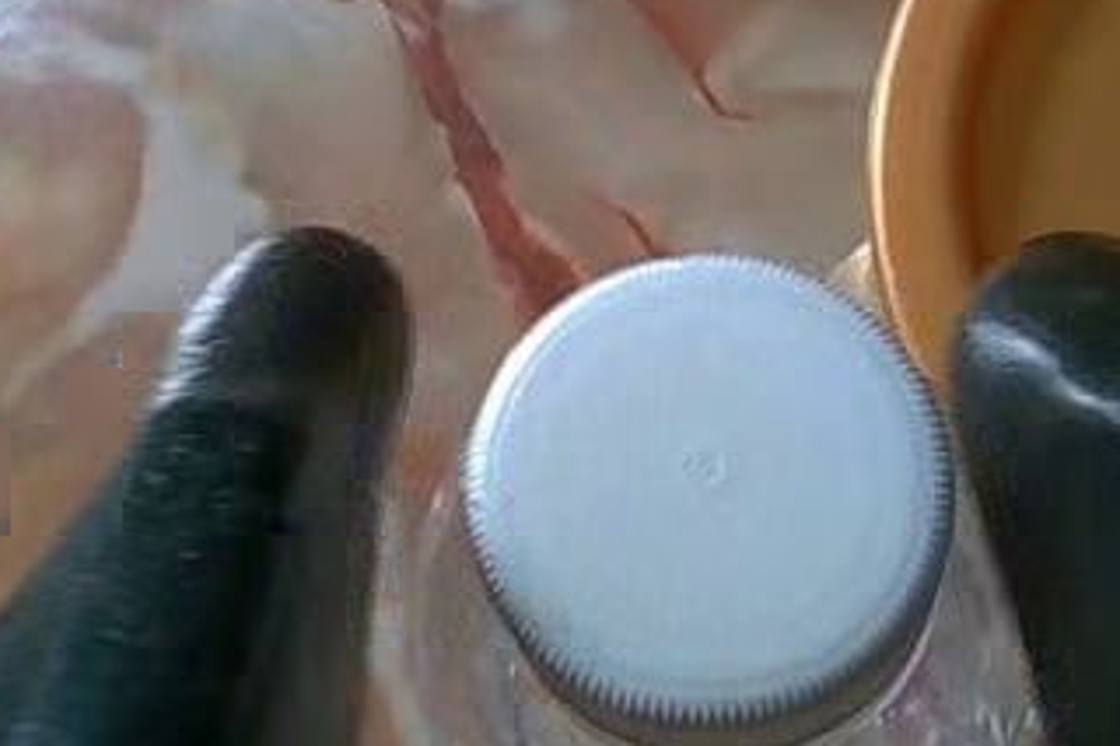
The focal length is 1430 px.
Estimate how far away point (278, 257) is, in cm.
10.8
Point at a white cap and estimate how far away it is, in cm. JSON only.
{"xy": [705, 467], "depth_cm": 9.2}
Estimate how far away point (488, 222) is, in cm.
23.1
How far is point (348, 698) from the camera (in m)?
0.090
